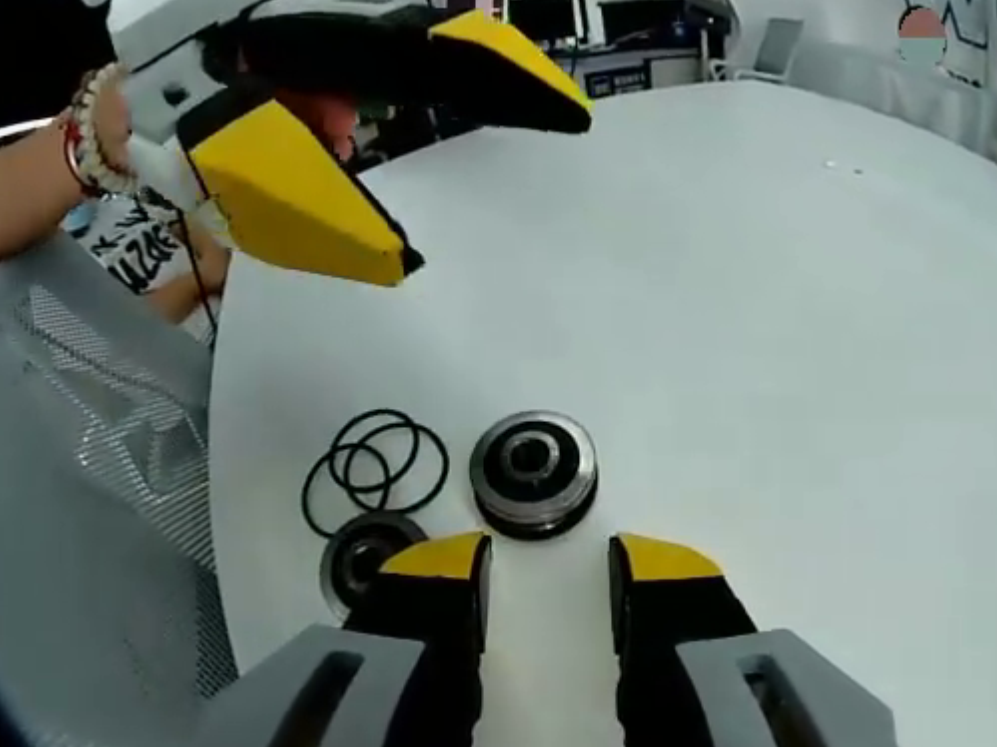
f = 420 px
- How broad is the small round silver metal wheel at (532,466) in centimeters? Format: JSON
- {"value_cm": 4.0}
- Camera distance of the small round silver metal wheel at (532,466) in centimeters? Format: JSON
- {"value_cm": 13.2}
